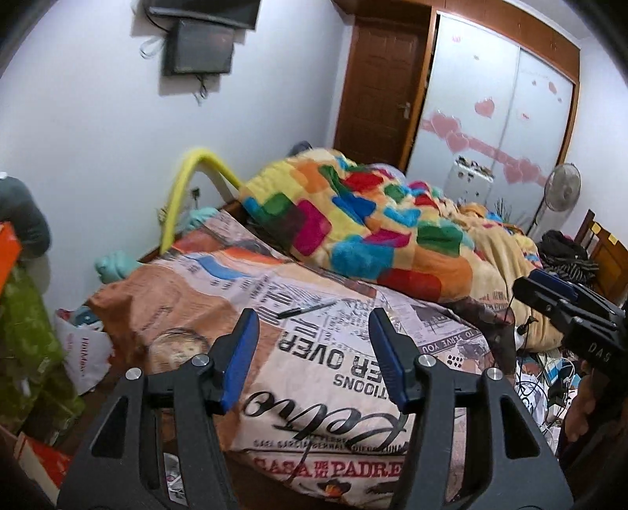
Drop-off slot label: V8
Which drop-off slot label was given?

The drop-off slot label is V8.

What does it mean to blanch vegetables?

Boil briefly, then chill in ice water.

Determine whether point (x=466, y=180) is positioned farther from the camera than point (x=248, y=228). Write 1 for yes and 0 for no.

1

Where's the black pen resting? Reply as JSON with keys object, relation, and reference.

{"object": "black pen", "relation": "on", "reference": "newsprint-patterned bed cover"}

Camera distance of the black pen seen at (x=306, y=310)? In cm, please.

48.1 centimeters

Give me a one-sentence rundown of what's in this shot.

A cluttered bedroom seen past black and blue gripper jaws, with bedding piled on a bed, a wardrobe with heart-decorated sliding doors and a fan in the background.

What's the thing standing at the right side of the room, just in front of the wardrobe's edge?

It's a fan with a round grille.

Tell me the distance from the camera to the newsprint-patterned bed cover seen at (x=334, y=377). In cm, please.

37.0 centimeters

